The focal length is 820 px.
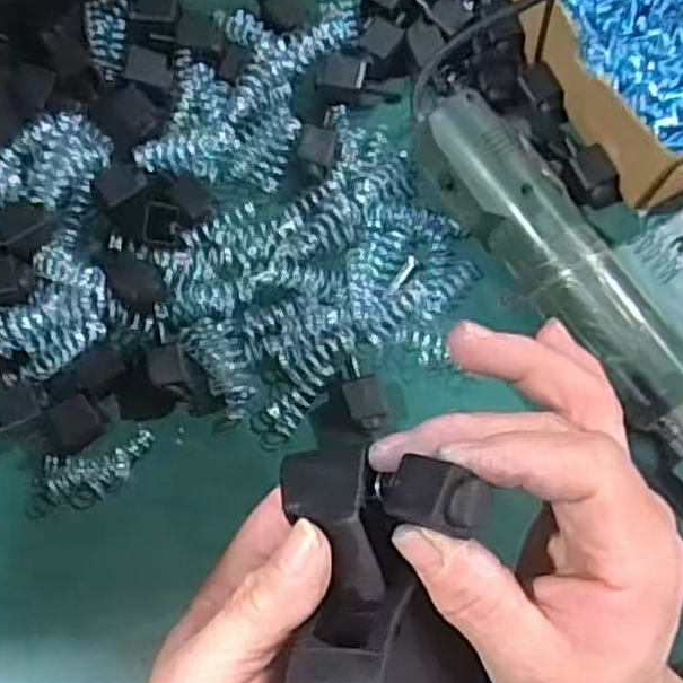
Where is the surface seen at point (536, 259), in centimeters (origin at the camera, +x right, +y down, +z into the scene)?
(9.1, -3.7, 39.8)

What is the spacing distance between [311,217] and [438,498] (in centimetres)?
23.4

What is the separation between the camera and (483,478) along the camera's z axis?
0.745 ft

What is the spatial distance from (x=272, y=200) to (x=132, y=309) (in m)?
0.091

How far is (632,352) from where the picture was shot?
0.387m

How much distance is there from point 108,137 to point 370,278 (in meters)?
0.151

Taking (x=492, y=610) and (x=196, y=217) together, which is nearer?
(x=492, y=610)

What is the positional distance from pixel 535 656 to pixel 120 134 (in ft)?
1.059

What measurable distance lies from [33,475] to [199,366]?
95mm

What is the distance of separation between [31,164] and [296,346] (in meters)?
0.158

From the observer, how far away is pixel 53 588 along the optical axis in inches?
14.56

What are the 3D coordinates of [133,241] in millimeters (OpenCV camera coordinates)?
(-103, -49, 411)

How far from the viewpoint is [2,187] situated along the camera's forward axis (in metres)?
0.404

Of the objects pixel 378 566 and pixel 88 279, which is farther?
pixel 88 279

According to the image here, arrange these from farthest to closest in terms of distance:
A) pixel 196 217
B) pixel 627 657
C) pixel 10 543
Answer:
1. pixel 196 217
2. pixel 10 543
3. pixel 627 657

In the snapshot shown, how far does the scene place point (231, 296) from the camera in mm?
411

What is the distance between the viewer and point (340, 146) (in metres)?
0.441

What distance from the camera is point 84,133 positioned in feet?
1.391

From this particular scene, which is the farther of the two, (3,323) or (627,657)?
(3,323)

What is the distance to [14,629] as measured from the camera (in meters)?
0.364

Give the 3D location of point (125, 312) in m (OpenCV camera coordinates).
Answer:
(-0.105, -0.014, 0.401)

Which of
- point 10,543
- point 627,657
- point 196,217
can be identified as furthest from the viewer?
point 196,217

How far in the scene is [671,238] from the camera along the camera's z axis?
442 millimetres
